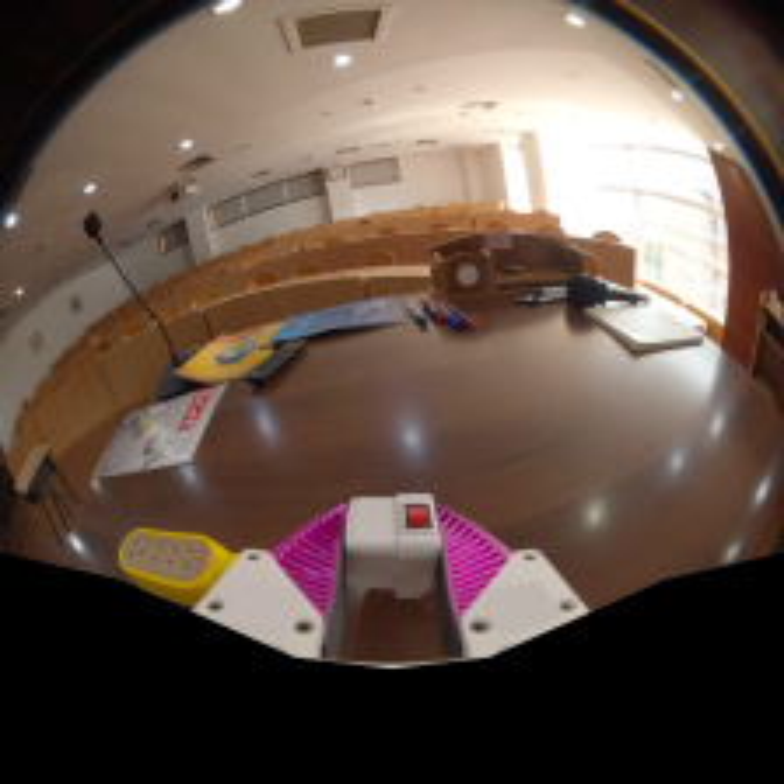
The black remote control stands 1.8 centimeters high.
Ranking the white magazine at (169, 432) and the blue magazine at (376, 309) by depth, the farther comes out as the blue magazine.
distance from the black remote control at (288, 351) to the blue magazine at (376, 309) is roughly 23.8 centimeters
